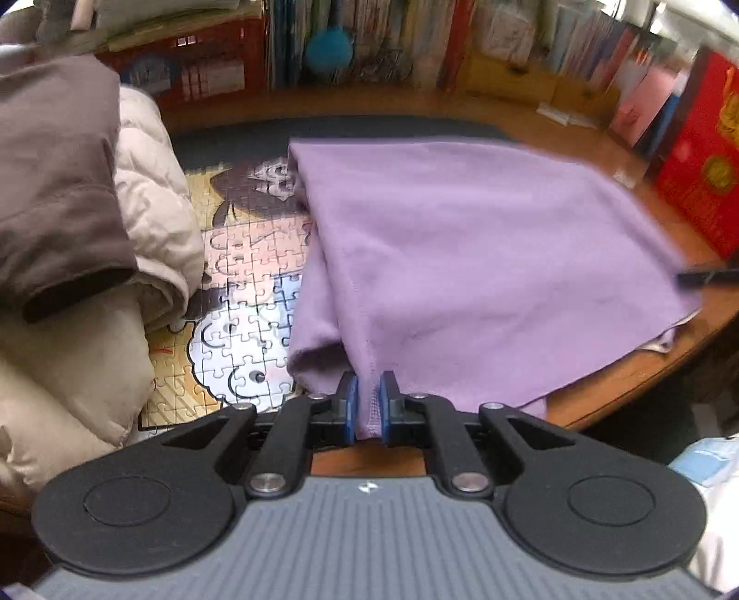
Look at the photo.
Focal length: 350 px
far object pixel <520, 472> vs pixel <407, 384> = Pixel <407, 384>
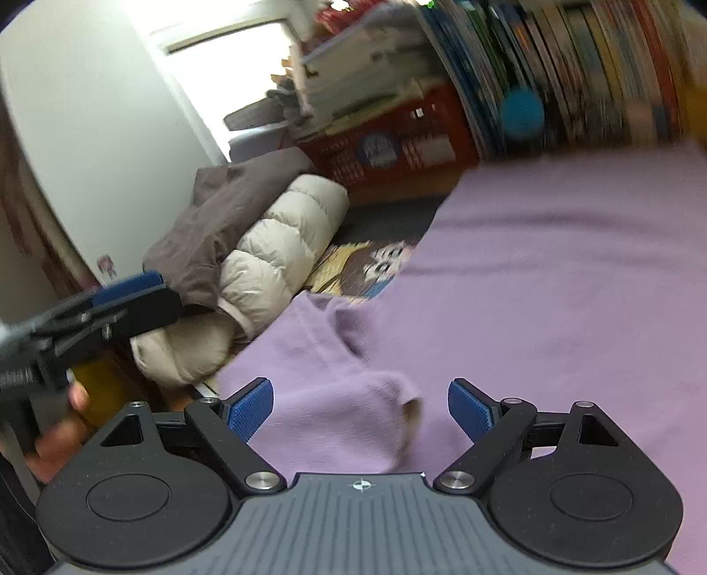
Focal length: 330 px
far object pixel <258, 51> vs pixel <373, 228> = Pixel <258, 51>
